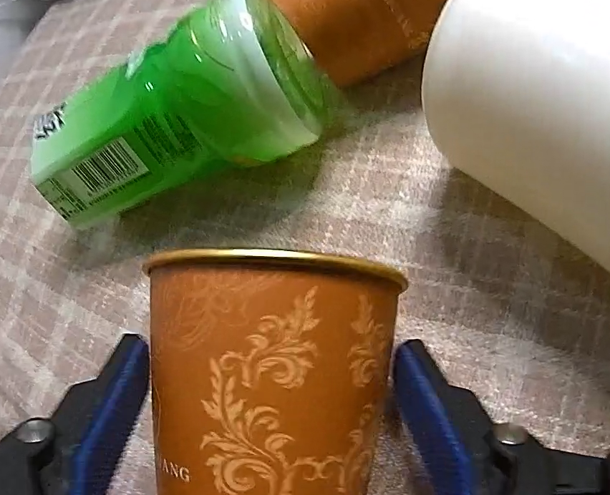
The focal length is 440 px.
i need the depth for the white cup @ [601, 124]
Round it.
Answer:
roughly 0.08 m
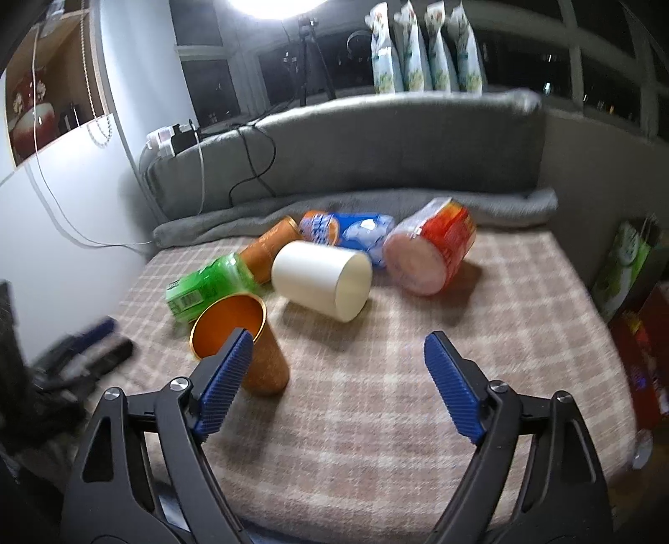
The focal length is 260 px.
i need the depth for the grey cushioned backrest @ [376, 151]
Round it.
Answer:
roughly 0.37 m
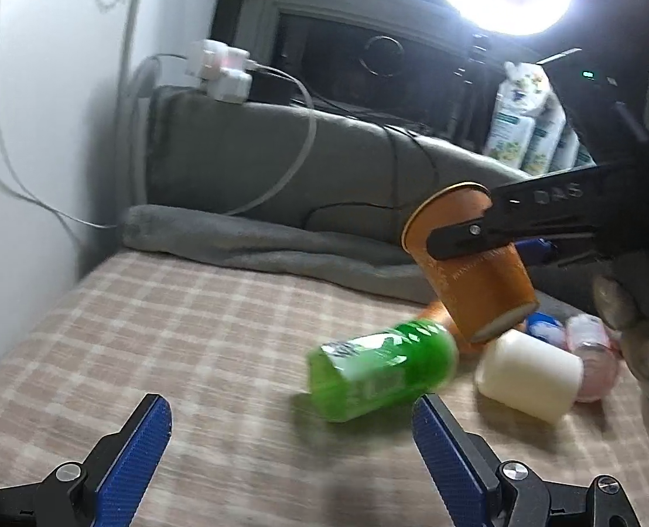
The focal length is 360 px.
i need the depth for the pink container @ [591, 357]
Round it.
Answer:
roughly 0.32 m
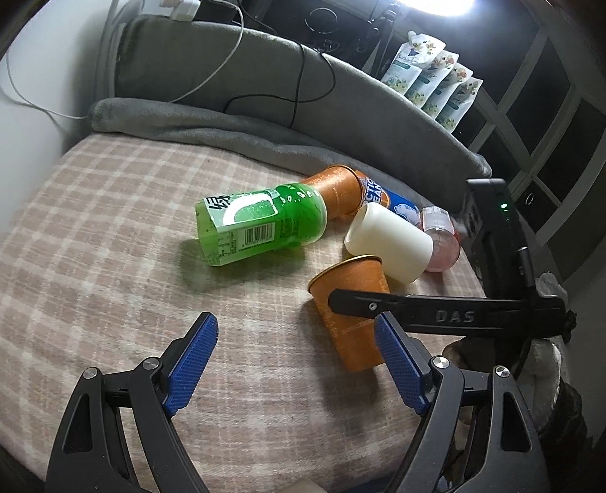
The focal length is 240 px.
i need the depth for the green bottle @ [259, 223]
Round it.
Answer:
roughly 0.19 m
